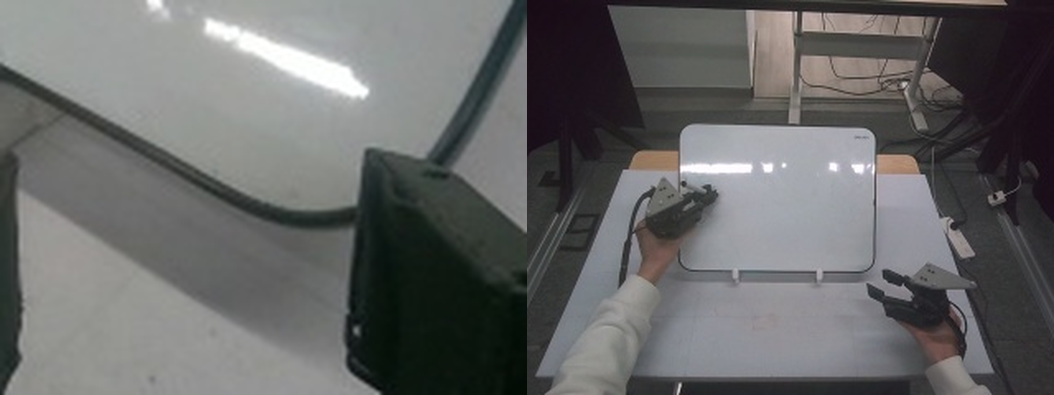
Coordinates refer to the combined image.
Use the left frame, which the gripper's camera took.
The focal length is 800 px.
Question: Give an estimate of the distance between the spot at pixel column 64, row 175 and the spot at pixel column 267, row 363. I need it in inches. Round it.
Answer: It's about 3 inches.

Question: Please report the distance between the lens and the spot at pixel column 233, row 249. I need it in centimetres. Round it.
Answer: That's 20 centimetres.

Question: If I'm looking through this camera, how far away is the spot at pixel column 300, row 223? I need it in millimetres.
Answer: That's 165 millimetres.

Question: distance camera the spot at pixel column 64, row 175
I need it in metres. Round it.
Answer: Approximately 0.21 metres.

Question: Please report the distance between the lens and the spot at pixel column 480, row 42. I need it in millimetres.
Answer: That's 158 millimetres.

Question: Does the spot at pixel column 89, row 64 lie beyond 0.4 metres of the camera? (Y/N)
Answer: N.

